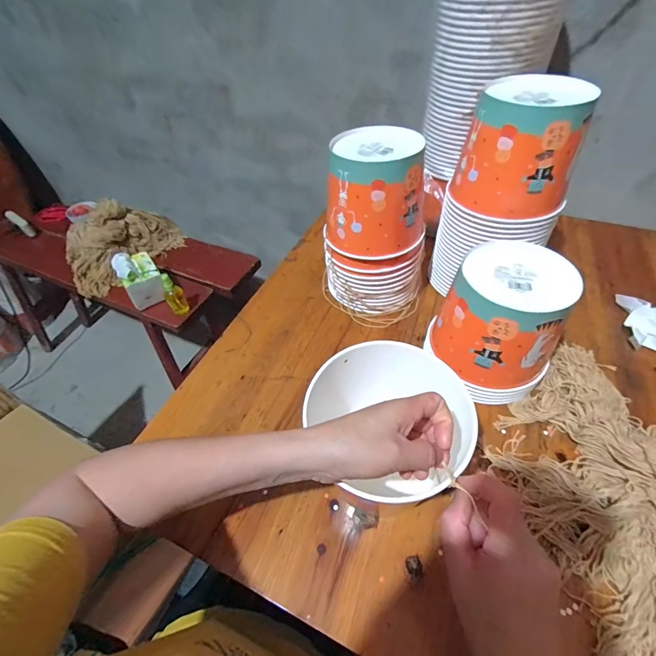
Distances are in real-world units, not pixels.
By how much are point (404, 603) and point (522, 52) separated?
0.69 metres

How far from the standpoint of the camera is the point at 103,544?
10.93 inches

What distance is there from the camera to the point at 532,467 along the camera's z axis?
39.3 cm

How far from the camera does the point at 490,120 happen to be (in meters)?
0.42

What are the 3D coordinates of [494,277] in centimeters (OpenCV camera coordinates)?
(20.2, -6.1, 40.9)

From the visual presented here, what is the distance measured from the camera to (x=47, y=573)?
214 mm

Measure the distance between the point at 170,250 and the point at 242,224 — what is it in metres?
0.25

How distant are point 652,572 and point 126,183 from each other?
157.5 centimetres

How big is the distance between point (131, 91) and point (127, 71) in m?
0.05

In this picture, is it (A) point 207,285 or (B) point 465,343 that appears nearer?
(B) point 465,343

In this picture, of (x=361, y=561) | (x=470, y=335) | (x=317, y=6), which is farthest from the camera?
(x=317, y=6)

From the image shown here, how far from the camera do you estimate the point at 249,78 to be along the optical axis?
0.83m

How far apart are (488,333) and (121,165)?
1320 millimetres

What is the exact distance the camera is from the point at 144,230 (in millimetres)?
1060

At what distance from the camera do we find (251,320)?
0.60 metres

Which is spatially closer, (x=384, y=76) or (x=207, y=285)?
(x=384, y=76)

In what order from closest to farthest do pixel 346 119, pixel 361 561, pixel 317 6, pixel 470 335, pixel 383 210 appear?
pixel 361 561 < pixel 470 335 < pixel 383 210 < pixel 317 6 < pixel 346 119

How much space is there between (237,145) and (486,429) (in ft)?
3.16

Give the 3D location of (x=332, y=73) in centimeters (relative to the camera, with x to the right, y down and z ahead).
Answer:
(1.0, -56.4, 74.7)

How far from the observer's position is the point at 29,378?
1.39 meters

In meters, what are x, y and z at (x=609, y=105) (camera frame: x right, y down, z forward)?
(0.515, -0.407, 0.615)

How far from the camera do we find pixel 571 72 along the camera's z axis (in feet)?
1.98

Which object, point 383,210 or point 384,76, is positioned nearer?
point 383,210
